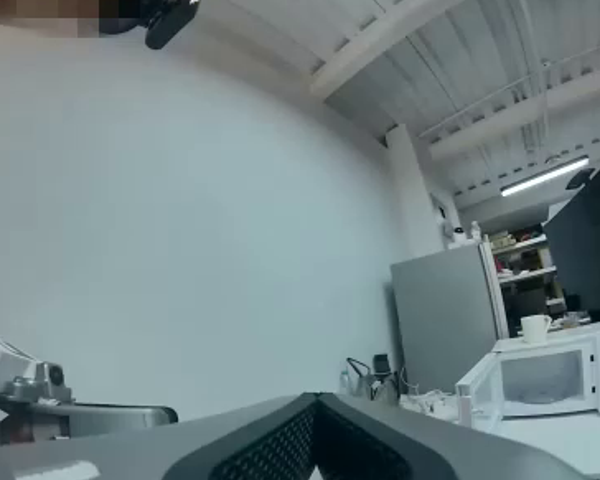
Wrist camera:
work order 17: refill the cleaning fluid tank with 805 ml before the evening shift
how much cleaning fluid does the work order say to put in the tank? the work order says to put in 805 ml.
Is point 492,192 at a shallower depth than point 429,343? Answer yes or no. no
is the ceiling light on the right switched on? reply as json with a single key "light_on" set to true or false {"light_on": true}
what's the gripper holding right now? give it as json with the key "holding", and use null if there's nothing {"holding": null}
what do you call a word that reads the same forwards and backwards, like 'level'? it's called a palindrome.
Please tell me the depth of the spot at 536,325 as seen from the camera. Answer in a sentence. The depth is 2 ft.
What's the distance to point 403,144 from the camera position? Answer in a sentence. The depth is 7 ft.
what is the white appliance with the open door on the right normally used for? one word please heating
